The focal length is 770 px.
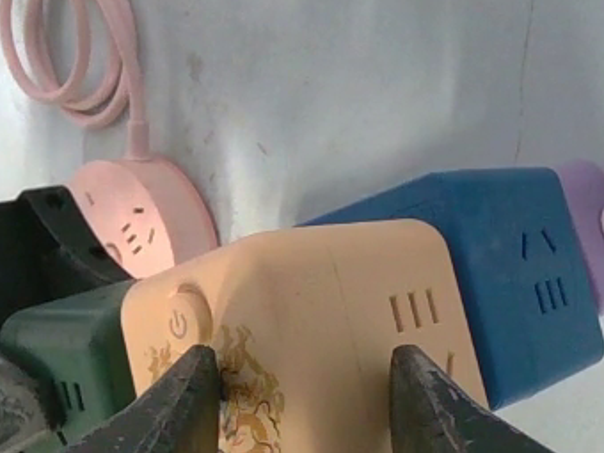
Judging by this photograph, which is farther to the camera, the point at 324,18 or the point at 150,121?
the point at 150,121

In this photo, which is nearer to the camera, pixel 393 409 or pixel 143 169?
pixel 393 409

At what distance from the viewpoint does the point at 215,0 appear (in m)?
0.349

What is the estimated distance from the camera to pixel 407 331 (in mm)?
155

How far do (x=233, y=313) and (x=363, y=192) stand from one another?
17.4 centimetres

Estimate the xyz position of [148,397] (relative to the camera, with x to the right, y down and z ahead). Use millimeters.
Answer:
(-23, 26, 114)

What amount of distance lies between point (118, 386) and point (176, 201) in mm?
172

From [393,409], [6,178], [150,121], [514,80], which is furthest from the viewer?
[6,178]

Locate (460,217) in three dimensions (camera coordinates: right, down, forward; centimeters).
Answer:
(3.8, -0.2, 18.5)

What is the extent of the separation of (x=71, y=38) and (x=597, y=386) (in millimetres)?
323

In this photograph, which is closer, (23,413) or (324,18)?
(23,413)

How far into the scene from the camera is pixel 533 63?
255 millimetres

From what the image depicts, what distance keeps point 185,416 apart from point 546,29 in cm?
19.6

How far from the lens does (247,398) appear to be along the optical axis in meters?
0.143

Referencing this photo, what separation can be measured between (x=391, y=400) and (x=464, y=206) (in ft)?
0.215

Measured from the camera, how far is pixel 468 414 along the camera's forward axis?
10.2 centimetres

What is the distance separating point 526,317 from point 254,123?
0.609 ft

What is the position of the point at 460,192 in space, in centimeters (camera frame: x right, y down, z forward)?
(3.9, -0.8, 18.8)

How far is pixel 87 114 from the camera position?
425mm

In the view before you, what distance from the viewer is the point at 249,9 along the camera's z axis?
0.336 metres

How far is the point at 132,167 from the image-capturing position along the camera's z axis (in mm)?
369

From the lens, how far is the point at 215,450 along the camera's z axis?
0.442 feet

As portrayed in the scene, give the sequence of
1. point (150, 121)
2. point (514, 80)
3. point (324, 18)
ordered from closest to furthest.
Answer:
point (514, 80)
point (324, 18)
point (150, 121)
